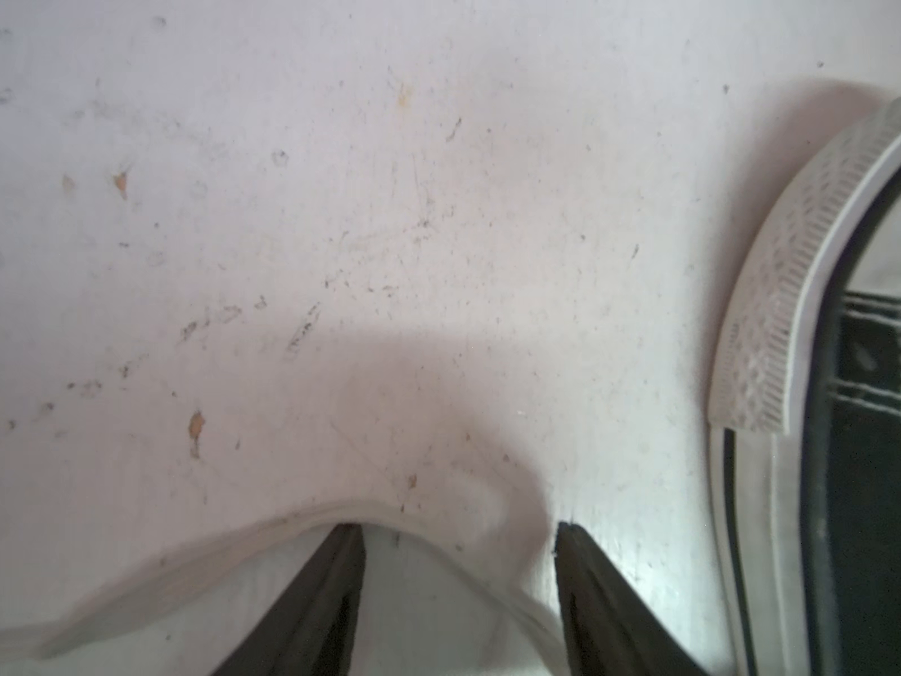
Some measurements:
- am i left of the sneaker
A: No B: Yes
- B
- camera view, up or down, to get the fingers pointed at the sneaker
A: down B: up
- B
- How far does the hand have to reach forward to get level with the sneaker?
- 0.2 in.
